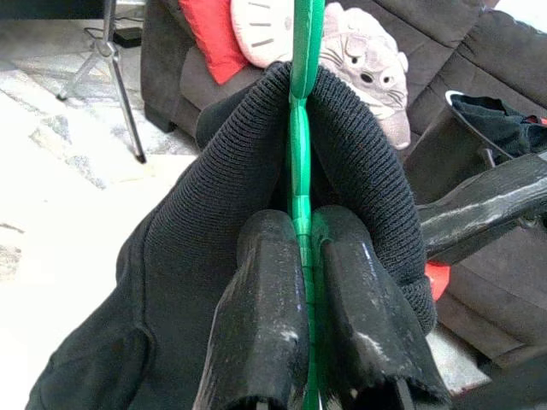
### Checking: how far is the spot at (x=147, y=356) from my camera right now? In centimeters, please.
Roughly 15.9 centimeters.

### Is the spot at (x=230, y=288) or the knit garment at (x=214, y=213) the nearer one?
The spot at (x=230, y=288).

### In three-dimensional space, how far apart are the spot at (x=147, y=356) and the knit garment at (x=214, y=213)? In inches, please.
Roughly 3.6 inches.

